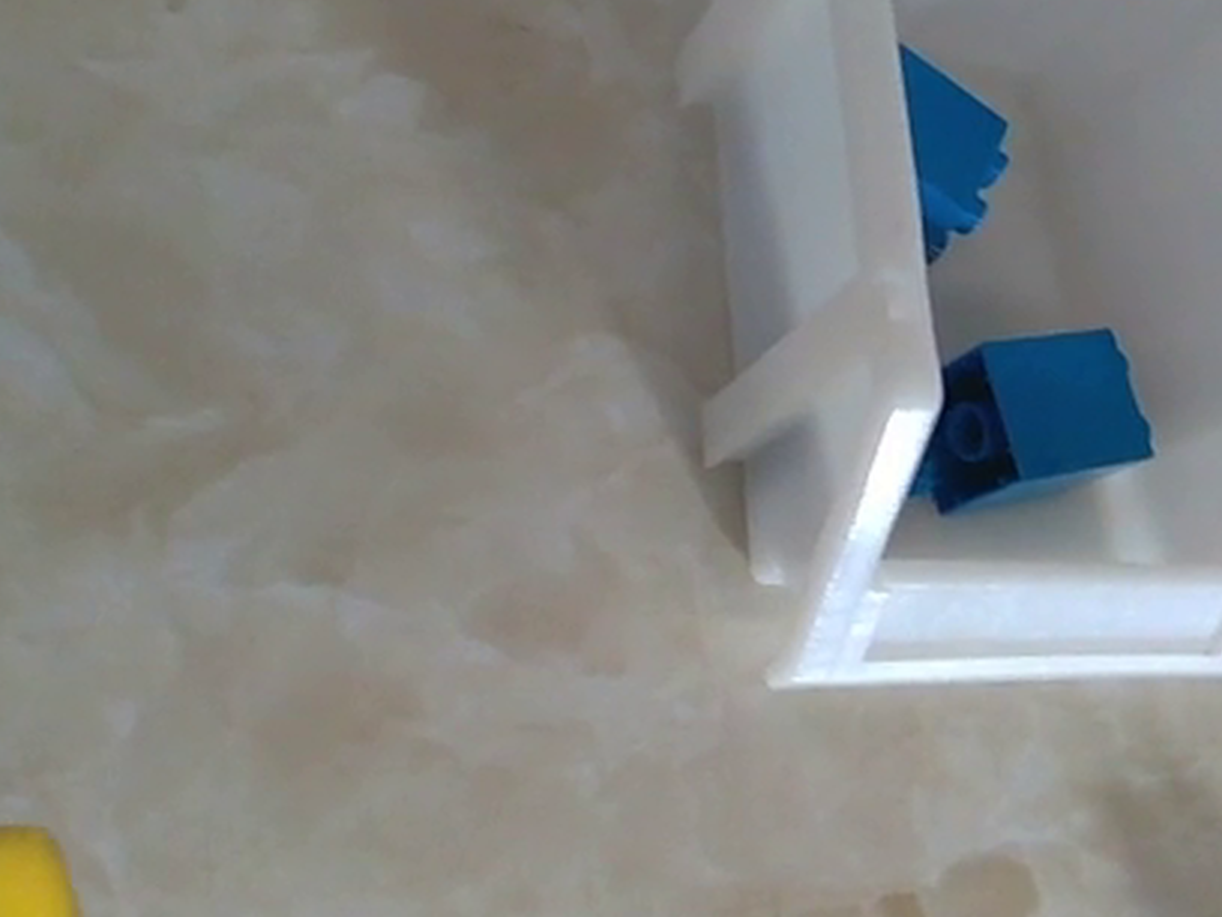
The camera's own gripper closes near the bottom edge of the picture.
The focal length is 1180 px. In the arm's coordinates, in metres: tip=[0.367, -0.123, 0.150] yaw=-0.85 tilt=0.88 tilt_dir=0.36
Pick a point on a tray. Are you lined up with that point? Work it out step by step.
Tray: pixel (807, 337)
Spot straight below the gripper: (364, 892)
Offset right in the image ≈ 0.062 m
Offset up in the image ≈ 0.097 m
Image right, in the arm's axes = (cos(yaw), sin(yaw)) = (cos(-0.85), sin(-0.85)) = (0.660, -0.751)
Image up, in the arm's axes = (-sin(yaw), cos(yaw)) = (0.751, 0.660)
Move = offset right * image right + offset up * image up = 0.062 * (0.660, -0.751) + 0.097 * (0.751, 0.660) = (0.114, 0.017) m
Goal = tip + move = (0.367, -0.123) + (0.114, 0.017) = (0.481, -0.106) m
Distance to move = sqrt(0.114^2 + 0.017^2) = 0.115 m
Lined up (within 0.02 m)? 0.115 >= 0.02, so no
